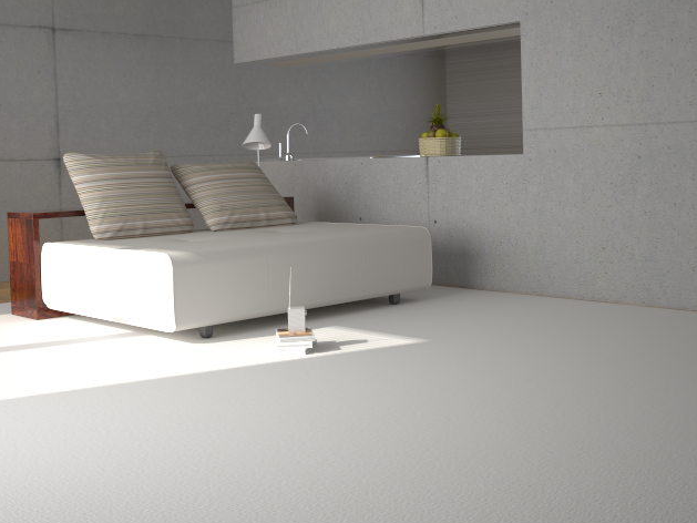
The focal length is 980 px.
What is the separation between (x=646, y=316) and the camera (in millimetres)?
5992

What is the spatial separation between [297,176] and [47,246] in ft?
9.39

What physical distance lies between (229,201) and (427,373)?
3.02 metres

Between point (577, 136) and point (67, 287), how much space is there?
11.6ft

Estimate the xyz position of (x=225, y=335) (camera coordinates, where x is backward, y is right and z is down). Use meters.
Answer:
(-5.84, -0.72, 0.43)

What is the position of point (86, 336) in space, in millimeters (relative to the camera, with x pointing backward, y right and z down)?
(-5961, -1568, 445)

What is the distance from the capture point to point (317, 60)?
925 cm

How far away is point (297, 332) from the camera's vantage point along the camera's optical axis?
5.28 metres

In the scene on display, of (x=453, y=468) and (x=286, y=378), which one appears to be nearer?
(x=453, y=468)

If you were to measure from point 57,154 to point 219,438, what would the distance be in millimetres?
6172

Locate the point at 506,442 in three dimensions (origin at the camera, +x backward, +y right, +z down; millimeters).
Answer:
(-3509, 562, 639)

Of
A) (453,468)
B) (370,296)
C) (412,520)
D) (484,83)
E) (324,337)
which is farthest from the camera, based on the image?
(484,83)

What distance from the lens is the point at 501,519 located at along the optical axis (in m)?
2.79

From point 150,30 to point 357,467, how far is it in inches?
292

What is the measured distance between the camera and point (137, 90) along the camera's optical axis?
9724mm

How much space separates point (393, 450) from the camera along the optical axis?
347 cm

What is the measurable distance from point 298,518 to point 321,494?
0.64 feet

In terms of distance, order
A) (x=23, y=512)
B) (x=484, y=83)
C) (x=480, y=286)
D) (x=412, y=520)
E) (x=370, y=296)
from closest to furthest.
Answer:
(x=412, y=520) → (x=23, y=512) → (x=370, y=296) → (x=480, y=286) → (x=484, y=83)

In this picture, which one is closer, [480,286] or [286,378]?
[286,378]

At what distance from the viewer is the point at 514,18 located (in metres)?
6.91

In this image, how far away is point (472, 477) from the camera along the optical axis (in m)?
3.16

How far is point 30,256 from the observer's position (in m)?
6.64

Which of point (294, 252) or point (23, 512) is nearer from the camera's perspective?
point (23, 512)
